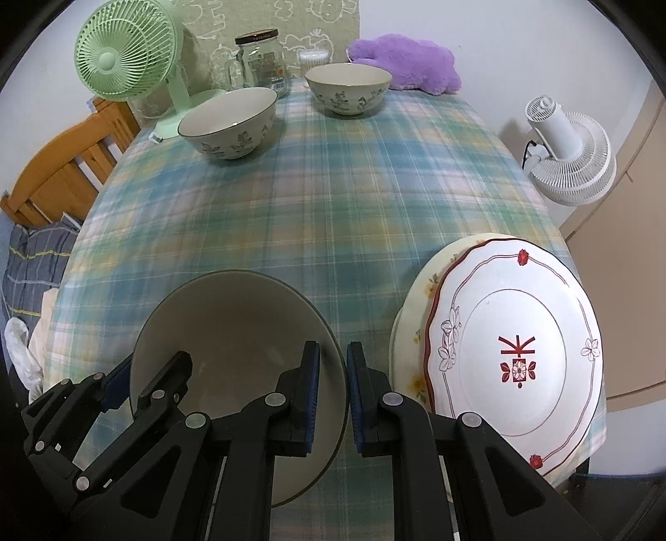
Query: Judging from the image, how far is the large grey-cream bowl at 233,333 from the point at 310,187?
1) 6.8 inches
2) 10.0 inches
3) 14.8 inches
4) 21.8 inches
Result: 1
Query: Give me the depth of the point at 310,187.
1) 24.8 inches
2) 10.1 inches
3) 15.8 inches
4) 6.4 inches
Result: 2
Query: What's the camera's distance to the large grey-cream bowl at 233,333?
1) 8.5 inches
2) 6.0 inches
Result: 2
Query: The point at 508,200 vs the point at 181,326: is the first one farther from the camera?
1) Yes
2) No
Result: 1
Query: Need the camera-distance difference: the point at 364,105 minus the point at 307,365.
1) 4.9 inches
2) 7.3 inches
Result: 2
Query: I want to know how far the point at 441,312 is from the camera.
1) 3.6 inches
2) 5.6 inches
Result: 2
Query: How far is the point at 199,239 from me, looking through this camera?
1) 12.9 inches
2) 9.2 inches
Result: 2
